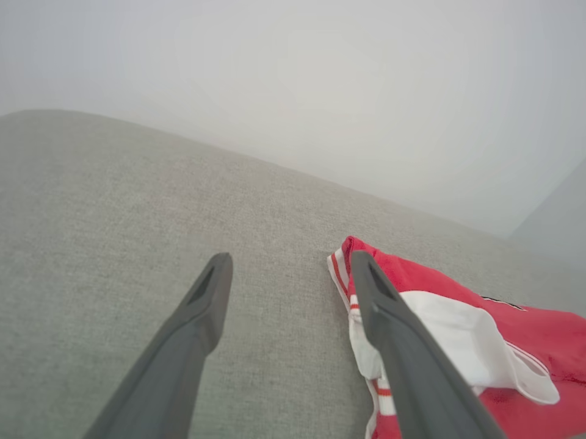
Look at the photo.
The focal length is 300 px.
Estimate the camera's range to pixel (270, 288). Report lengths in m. 0.227m
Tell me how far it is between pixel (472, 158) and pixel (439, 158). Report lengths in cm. 7.2cm
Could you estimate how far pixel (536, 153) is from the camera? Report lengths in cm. 61.3cm
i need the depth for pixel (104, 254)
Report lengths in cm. 20.9cm
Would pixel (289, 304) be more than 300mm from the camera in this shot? no
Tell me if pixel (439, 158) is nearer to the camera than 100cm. yes
